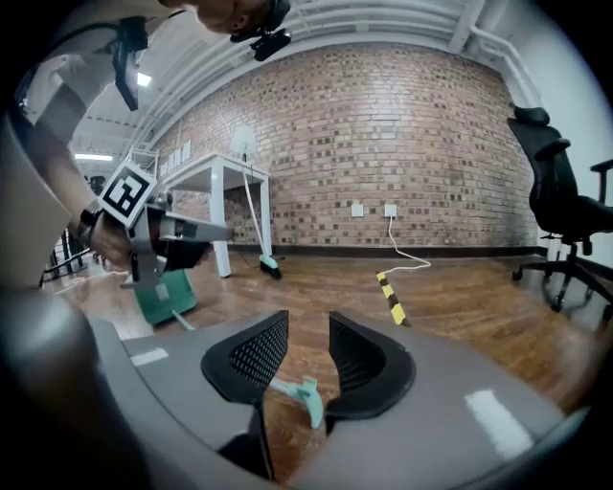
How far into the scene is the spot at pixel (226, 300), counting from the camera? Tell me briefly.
55.5 cm or so.
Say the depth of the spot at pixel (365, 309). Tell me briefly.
About 46.9 cm from the camera.
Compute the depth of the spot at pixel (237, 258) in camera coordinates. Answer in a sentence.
The depth is 124.2 cm.
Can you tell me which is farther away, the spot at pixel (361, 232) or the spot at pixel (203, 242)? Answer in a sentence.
The spot at pixel (361, 232) sits farther back.
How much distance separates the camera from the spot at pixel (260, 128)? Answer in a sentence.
That's 120.0 cm.
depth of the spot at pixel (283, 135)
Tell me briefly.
Somewhere near 114.5 cm.
